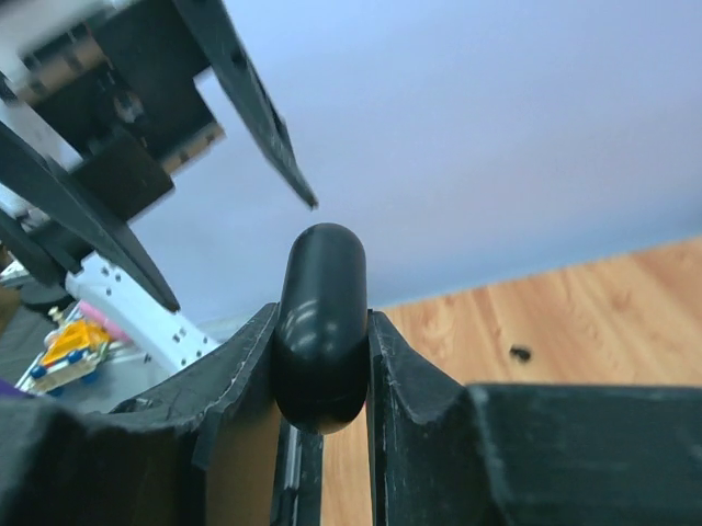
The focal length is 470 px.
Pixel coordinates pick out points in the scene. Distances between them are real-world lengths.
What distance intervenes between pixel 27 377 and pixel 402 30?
86.8 cm

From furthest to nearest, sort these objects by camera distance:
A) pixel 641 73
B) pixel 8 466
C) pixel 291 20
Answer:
1. pixel 641 73
2. pixel 291 20
3. pixel 8 466

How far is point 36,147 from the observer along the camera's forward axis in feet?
0.724

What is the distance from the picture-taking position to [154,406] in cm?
7.1

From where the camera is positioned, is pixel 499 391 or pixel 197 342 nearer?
pixel 499 391

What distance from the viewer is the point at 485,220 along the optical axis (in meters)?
0.776

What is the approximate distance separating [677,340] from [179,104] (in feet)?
2.051

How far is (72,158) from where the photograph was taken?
244mm

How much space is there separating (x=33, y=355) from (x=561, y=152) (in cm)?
288.1

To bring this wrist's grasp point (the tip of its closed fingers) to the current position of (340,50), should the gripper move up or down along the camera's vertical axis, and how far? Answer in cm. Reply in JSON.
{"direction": "up", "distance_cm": 30.5}

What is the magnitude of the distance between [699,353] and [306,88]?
0.603m

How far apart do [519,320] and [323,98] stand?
0.427 meters

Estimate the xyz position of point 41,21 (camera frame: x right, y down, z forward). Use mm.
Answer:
(-141, -110, 209)

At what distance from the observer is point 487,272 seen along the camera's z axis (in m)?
0.830

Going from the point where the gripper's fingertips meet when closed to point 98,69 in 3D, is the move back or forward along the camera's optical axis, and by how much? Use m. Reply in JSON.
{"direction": "forward", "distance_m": 0.081}

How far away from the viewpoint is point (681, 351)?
57.1 centimetres

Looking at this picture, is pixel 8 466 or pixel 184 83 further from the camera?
pixel 184 83

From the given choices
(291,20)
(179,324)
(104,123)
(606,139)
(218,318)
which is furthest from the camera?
(218,318)

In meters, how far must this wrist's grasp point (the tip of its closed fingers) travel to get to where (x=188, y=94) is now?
0.177

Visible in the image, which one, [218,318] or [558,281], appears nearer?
[558,281]

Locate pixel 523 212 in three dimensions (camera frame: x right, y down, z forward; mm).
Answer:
(280, -83, 768)

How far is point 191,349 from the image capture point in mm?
516

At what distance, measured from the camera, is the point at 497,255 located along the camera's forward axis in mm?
812

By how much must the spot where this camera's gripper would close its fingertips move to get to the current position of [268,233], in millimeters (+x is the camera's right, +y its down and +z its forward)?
(-130, -66, 635)

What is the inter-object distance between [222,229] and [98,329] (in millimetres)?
357

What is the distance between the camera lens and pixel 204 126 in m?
0.283

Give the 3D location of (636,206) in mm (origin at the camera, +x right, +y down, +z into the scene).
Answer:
(463, -92, 764)
